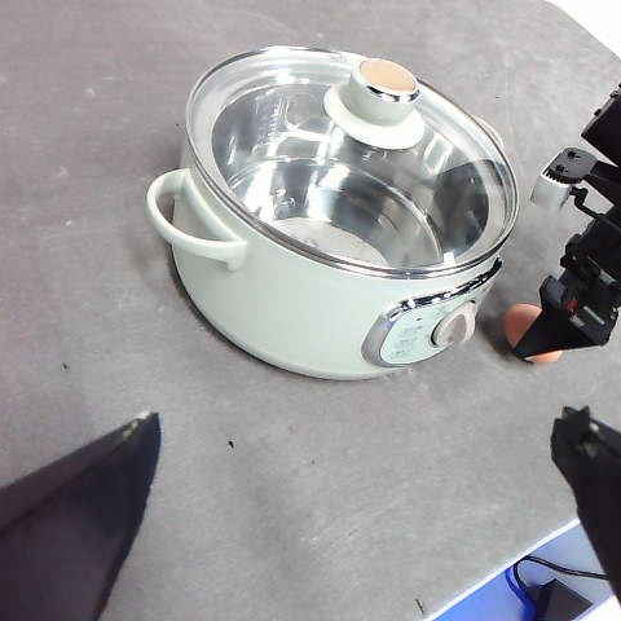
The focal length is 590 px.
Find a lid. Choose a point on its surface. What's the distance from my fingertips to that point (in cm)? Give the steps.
Where the fingertips would meet: pixel (359, 429), depth ≈ 13.3 cm
Lid: pixel (343, 193), depth ≈ 52.5 cm
Ahead = object depth - fingertip depth = 52.5 - 13.3 = 39.2 cm
Right of the fingertips ≈ -1.5 cm
Down from the fingertips ≈ -13.2 cm
Total distance = √(ahead² + right² + down²) = √(39.2² + (-1.5)² + (-13.2)²) = 41.4 cm
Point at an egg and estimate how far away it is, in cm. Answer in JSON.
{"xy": [522, 316], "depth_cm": 51.0}
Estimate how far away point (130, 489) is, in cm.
11.4
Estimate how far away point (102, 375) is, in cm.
40.6
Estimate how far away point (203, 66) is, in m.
0.674
